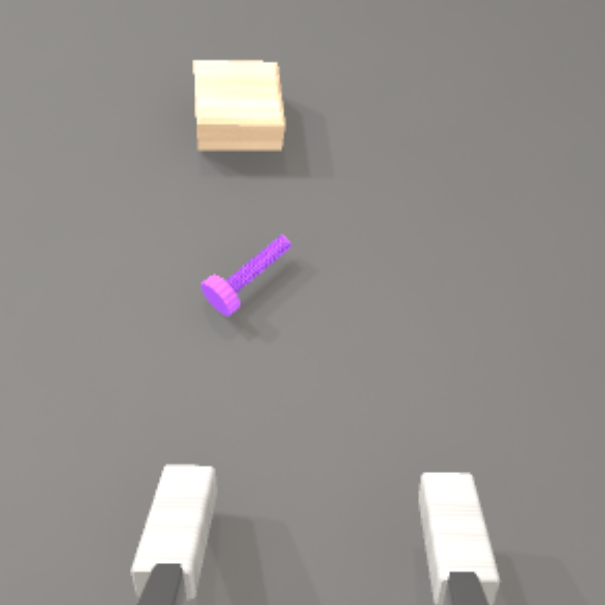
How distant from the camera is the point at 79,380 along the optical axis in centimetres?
13.1

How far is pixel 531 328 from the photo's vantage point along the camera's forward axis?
15.0 centimetres

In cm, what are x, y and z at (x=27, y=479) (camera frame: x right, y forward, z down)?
(-5.4, 12.2, 3.5)

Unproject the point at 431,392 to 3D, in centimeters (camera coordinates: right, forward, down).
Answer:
(3.1, 13.9, 2.1)

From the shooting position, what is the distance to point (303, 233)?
153 mm

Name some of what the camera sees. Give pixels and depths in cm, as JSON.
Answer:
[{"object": "bolt", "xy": [243, 278], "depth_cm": 13.9}, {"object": "block", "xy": [239, 106], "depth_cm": 15.2}]

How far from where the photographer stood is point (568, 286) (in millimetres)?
156

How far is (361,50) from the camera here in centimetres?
18.3

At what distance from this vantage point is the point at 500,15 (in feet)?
0.650

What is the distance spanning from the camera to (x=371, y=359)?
141 millimetres

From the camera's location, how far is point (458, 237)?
0.521ft
